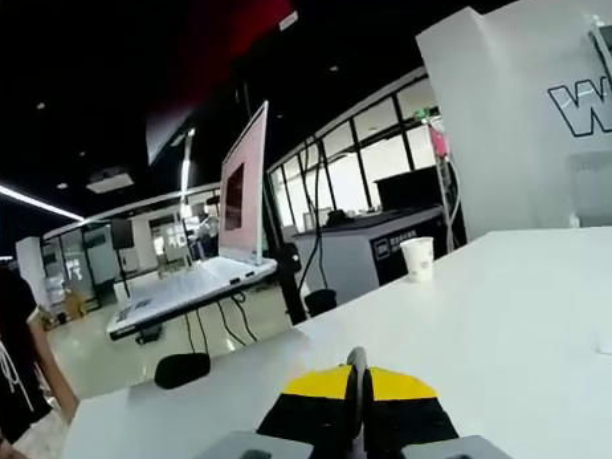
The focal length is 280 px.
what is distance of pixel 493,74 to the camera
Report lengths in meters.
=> 1.704m
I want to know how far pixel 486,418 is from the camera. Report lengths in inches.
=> 5.9in
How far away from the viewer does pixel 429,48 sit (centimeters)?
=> 212.6cm
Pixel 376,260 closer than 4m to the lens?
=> Yes
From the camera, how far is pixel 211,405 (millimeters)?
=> 276mm
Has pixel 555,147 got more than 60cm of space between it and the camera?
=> Yes
